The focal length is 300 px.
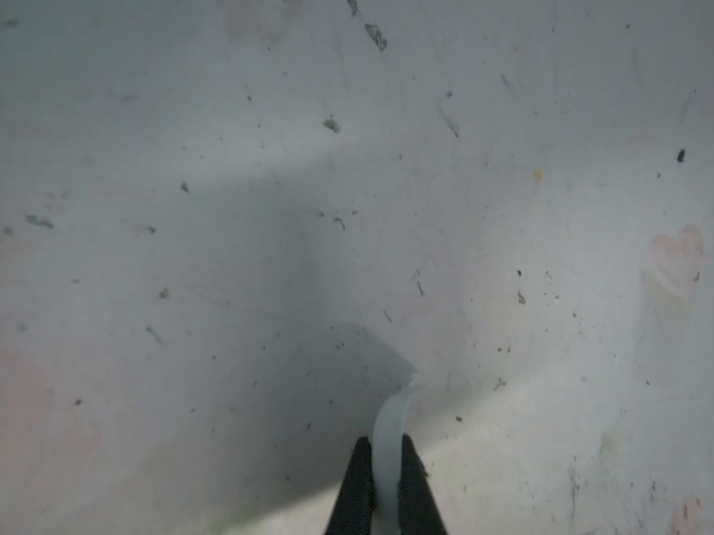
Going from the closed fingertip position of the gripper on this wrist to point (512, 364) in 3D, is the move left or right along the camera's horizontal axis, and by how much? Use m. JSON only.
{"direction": "right", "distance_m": 0.054}

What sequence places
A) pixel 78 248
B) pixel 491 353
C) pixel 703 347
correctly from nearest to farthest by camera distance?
pixel 78 248
pixel 491 353
pixel 703 347

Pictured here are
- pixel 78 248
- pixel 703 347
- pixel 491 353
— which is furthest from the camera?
pixel 703 347

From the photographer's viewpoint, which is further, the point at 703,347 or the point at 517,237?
the point at 703,347

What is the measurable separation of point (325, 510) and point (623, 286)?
147 mm

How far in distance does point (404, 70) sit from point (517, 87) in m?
0.046

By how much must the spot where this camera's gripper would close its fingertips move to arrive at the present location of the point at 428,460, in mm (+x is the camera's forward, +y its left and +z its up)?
(14, -20, -11)

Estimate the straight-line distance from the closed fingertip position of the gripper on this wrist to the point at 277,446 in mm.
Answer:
32

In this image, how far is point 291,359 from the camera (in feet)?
0.319

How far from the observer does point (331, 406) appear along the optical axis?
0.327ft

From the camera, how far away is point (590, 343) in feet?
0.393

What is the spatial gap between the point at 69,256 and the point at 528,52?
0.163 metres

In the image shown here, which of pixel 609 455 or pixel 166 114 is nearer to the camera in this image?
pixel 166 114

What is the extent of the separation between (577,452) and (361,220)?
12.8 centimetres

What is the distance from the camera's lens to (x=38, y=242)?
0.086 m

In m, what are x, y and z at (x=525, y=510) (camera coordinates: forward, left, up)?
(0.114, -0.068, -0.092)

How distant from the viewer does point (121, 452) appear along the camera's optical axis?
88 millimetres

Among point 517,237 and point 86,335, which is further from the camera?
point 517,237

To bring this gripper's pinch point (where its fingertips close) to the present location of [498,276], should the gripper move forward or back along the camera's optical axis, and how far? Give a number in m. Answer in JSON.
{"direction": "forward", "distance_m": 0.020}

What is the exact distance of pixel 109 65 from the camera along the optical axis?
89 mm

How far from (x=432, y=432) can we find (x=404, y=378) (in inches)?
0.87

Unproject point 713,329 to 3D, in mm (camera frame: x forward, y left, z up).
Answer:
(135, -177, -28)

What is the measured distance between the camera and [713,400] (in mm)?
135

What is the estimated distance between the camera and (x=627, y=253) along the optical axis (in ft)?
0.406

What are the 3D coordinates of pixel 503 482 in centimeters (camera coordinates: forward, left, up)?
(11.2, -5.8, -7.9)

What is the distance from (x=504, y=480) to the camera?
0.367ft

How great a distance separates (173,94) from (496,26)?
112 mm
